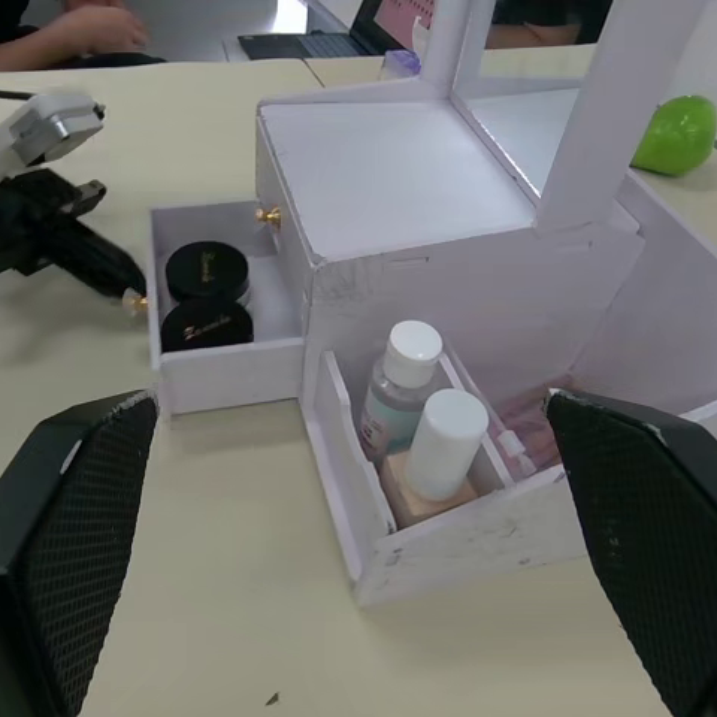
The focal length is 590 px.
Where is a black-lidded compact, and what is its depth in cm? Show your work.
Position in the image: (203, 269)
Edges: (166, 270), (248, 274)
Apparent size = sqrt((248 - 166)**2 + (274 - 270)**2) = 82 px
True size ~ 5.1 cm
Depth = focal length * true size / apparent size = 590 * 5.1 / 82 = 36.7 cm
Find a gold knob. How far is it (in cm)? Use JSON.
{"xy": [269, 217], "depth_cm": 33.5}
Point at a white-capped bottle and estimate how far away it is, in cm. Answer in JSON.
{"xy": [402, 374], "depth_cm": 25.1}
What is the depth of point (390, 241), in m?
0.275
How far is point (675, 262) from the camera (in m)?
0.287
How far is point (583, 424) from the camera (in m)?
0.092
